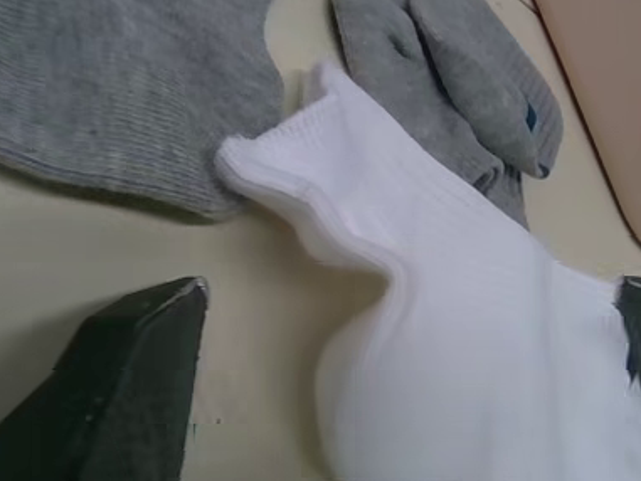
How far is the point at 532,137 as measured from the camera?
0.220 metres

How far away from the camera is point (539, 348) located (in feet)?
0.599

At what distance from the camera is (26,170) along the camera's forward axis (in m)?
0.095

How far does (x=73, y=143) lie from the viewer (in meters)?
0.098

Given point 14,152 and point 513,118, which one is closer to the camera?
point 14,152

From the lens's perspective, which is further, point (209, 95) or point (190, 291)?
point (209, 95)

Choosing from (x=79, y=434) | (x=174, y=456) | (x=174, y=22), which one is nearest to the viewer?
(x=79, y=434)

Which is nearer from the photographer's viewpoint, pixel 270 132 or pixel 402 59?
pixel 270 132

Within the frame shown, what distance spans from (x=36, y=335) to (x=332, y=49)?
116 mm

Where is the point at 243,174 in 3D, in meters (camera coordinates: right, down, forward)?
(-0.013, -0.011, 0.115)

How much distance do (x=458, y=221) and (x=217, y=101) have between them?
0.071 meters

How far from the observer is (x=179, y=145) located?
0.111 meters

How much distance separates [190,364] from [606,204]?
30.1 cm

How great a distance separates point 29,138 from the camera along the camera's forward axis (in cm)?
9.5

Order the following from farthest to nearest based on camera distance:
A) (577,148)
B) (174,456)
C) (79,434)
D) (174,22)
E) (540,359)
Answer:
(577,148) → (540,359) → (174,22) → (174,456) → (79,434)

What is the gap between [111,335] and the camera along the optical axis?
0.245 feet

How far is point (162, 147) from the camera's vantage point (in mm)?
108

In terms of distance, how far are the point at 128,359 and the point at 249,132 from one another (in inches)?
2.63

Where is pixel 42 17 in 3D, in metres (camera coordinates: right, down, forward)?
(-0.042, -0.034, 0.102)

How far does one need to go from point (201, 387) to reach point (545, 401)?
0.106 metres

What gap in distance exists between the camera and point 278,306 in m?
0.129

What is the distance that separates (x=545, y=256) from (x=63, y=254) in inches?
5.94

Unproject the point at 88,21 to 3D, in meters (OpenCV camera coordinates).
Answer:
(-0.037, -0.035, 0.107)
